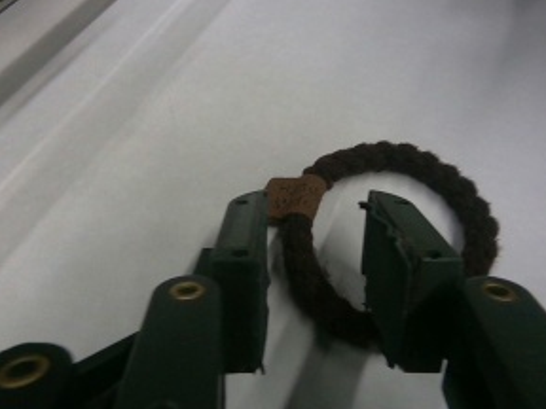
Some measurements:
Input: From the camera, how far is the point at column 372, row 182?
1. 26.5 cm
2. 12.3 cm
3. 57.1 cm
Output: 2
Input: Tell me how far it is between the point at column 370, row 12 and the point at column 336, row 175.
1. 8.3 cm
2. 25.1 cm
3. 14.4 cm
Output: 1
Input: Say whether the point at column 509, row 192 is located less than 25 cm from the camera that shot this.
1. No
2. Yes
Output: 2
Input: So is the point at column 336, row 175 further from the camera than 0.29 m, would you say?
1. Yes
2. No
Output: 2
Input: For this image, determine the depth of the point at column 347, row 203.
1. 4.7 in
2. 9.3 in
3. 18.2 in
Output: 1
